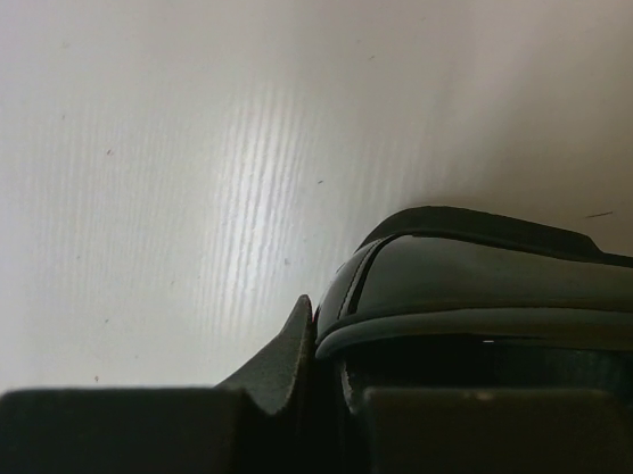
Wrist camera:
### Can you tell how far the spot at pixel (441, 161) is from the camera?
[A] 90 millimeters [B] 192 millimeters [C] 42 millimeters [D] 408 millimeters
[B] 192 millimeters

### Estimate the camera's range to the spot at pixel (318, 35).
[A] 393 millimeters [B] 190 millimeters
[B] 190 millimeters

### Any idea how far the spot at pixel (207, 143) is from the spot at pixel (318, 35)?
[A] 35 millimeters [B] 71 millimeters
[B] 71 millimeters

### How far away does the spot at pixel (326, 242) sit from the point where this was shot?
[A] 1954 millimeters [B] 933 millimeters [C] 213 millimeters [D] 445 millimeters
[C] 213 millimeters

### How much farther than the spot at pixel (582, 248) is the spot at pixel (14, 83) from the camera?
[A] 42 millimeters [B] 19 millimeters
[A] 42 millimeters

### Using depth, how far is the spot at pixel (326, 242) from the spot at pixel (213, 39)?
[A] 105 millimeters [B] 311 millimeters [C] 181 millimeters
[A] 105 millimeters

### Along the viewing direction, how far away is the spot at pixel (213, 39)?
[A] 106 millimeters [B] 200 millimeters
[B] 200 millimeters

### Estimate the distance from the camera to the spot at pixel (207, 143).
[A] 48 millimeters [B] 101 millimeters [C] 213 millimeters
[C] 213 millimeters

